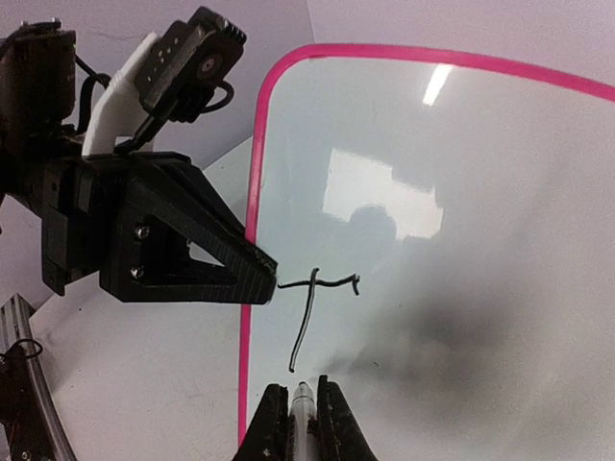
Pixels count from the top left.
What's the straight distance from the spot at pixel <520, 252> over to the spot at pixel <88, 310>? Give it in meters. Format: JSON -> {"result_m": 0.497}
What's the straight distance from the marker at <305, 412> over to the spot at pixel <170, 353>? Give it in meters. Format: JSON -> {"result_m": 0.312}
What's the straight distance from the spot at pixel <367, 389> over to the spot at pixel <34, 360>? Give it in meters. Format: JSON -> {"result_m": 0.476}
What's the straight distance from the spot at pixel <293, 360> over to the spot at pixel <340, 327>? Give it in meters. Format: JSON -> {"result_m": 0.033}
Is the spot at pixel <170, 353> nearer the camera than the marker at <305, 412> is? Format: JSON -> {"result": false}
Let me know the depth of the spot at pixel <34, 360>. Give it in meters. Format: JSON -> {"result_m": 0.342}
distance camera the spot at pixel <367, 389>
Give it in meters. Format: JSON -> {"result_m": 0.135}
